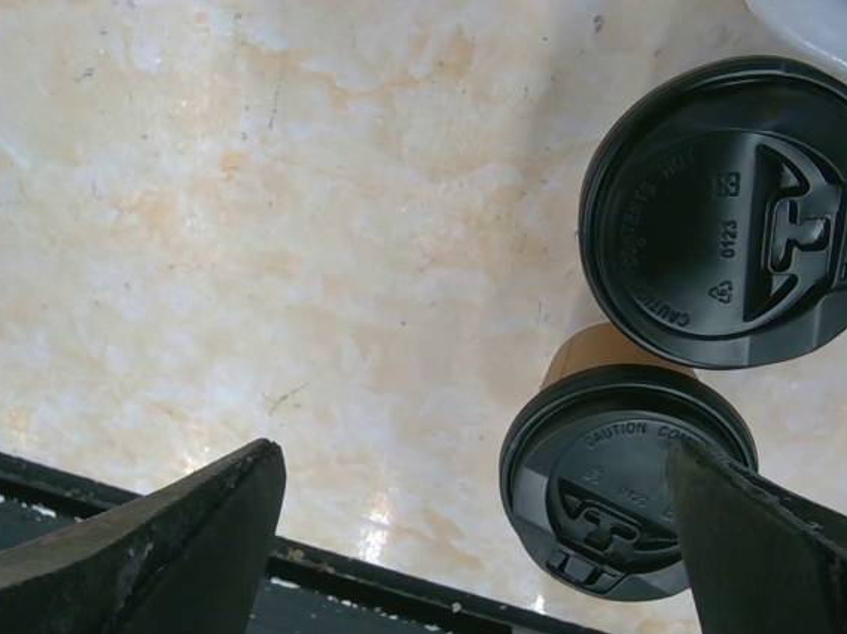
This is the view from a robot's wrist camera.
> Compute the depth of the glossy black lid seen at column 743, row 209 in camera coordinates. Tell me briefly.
17.3 centimetres.
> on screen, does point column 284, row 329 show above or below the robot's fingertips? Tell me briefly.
Point column 284, row 329 appears above the robot's fingertips in the photo.
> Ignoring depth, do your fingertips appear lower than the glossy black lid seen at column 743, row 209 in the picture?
Yes.
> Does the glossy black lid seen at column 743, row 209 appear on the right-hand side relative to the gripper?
yes
